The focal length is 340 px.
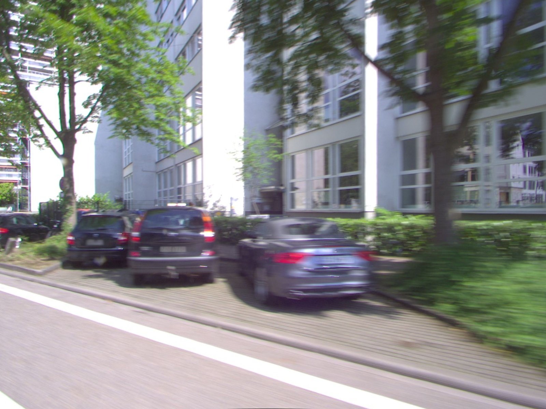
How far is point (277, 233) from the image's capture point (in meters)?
5.67

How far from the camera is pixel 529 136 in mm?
13828

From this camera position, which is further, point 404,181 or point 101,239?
point 404,181

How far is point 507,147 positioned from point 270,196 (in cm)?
1206

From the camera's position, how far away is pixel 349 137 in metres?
13.9

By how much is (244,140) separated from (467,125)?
10617 millimetres

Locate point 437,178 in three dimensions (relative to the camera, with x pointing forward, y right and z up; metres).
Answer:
(6.04, 2.94, 0.44)

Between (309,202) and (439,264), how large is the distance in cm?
1076

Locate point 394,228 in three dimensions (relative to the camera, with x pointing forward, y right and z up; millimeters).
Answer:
(10298, 3702, -696)

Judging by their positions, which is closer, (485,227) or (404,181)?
(485,227)

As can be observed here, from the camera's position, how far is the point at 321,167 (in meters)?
19.0

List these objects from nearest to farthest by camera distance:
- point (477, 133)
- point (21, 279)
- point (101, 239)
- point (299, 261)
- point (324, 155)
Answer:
1. point (299, 261)
2. point (21, 279)
3. point (101, 239)
4. point (477, 133)
5. point (324, 155)

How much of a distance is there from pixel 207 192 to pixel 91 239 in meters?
9.11

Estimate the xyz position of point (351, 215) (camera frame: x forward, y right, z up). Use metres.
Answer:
(13.77, 3.22, -0.45)

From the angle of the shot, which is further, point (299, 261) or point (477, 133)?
point (477, 133)

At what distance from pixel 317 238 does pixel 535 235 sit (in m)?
6.56

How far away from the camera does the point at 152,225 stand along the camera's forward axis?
6.99m

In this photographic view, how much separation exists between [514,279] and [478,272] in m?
0.73

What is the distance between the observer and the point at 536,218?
980 cm

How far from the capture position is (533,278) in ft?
14.0

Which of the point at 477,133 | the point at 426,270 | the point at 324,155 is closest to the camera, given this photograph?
the point at 426,270

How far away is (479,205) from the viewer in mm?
11143

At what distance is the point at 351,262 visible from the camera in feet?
16.0
